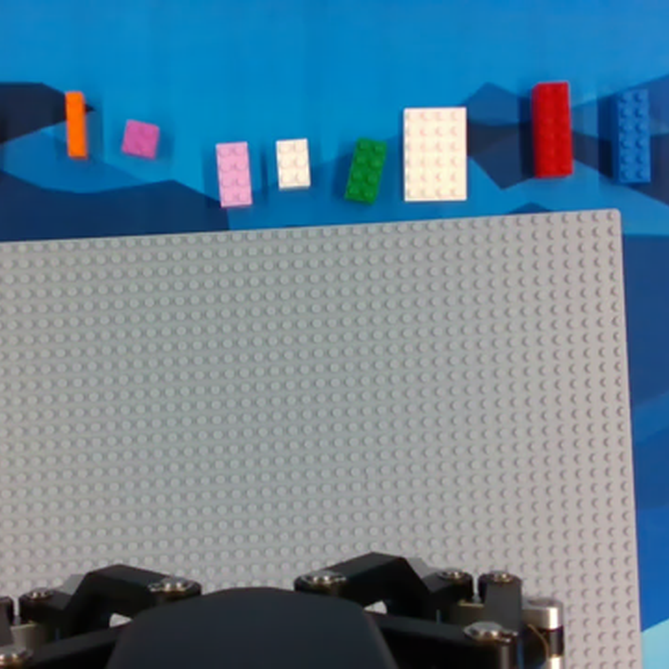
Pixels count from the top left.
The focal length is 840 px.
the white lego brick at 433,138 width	32 mm
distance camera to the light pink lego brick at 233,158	437 mm
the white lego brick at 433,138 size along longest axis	49 mm
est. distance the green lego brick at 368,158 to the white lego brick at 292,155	40 mm
